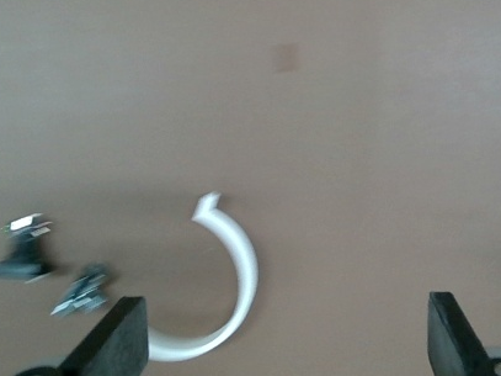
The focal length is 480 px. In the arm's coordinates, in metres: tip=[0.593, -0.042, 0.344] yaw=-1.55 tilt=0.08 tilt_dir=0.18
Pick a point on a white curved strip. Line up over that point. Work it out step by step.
White curved strip: at (248, 276)
Spot straight below the gripper: (315, 178)
Error right in the image ≈ -0.074 m
Error up in the image ≈ -0.101 m
Image right, in the arm's axes = (cos(yaw), sin(yaw)) = (cos(-1.55), sin(-1.55)) = (0.021, -1.000)
Image up, in the arm's axes = (-sin(yaw), cos(yaw)) = (1.000, 0.021)
Move = error right × image right + error up × image up = -0.074 × (0.021, -1.000) + (-0.101) × (1.000, 0.021) = (-0.103, 0.072) m
Target = tip + move = (0.593, -0.042) + (-0.103, 0.072) = (0.490, 0.030) m
Length of the move = √((-0.103)² + 0.072²) = 0.126 m
Lined up before the move (within 0.02 m)? 0.126 ≥ 0.02, so no
